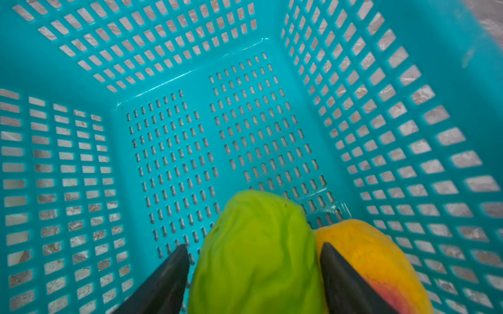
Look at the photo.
If paper is unrolled rightward across the image from beyond both, which of the green fruit at (257, 273) or the long yellow fruit at (376, 257) vanishes under it first?
(A) the green fruit
(B) the long yellow fruit
Answer:
A
Which piece, left or right, would the long yellow fruit at (376, 257) land in if the picture were sliced top to bottom at a point between the long yellow fruit at (376, 257) and the green fruit at (257, 273)?
(A) left
(B) right
Answer:
B
